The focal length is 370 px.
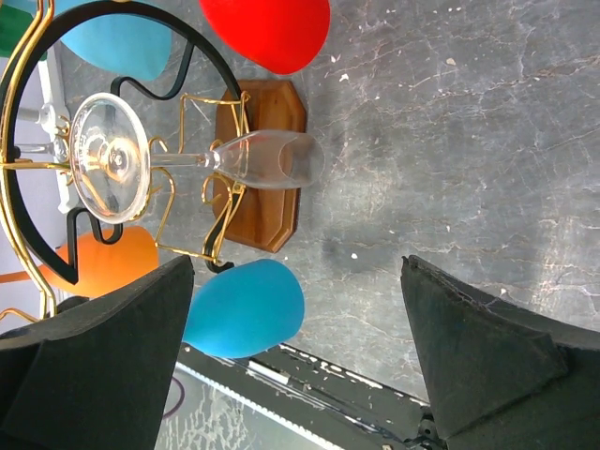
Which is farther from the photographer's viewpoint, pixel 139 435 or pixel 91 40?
pixel 91 40

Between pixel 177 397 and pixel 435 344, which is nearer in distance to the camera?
pixel 435 344

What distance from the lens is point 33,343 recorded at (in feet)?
0.214

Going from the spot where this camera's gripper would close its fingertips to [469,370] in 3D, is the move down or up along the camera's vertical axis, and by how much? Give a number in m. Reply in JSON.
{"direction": "down", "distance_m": 0.019}

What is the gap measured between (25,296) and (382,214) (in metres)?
0.779

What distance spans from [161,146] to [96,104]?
0.402 m

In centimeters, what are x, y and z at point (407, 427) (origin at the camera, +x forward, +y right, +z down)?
(42.8, 12.7, 23.7)

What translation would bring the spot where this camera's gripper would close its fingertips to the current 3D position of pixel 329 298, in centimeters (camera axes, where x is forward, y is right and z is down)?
(31.0, 3.9, 7.4)

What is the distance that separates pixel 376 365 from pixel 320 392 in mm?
99

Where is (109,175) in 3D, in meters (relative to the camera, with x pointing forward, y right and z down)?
(0.208, -0.109, -0.029)

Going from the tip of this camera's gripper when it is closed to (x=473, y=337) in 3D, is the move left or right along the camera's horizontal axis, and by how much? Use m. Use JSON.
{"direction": "right", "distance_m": 0.044}

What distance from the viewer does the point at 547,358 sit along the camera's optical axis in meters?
0.062

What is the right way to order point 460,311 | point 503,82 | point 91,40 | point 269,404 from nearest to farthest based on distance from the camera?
point 460,311
point 503,82
point 91,40
point 269,404

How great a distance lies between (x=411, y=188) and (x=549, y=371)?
33.8cm

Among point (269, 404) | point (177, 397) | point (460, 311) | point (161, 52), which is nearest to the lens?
point (460, 311)

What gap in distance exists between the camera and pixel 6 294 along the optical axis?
0.736m

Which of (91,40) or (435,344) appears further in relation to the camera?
(91,40)

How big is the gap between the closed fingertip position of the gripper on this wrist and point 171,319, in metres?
0.051

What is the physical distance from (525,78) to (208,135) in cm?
38.6

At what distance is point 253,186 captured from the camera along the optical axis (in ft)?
1.001

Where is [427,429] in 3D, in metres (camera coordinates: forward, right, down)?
(0.412, 0.144, 0.231)

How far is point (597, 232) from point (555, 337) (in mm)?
313

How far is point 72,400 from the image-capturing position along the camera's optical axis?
0.072m

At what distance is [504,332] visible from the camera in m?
0.076

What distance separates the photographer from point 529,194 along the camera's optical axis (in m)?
0.330

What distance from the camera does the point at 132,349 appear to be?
97 millimetres

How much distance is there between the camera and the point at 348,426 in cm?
47.2
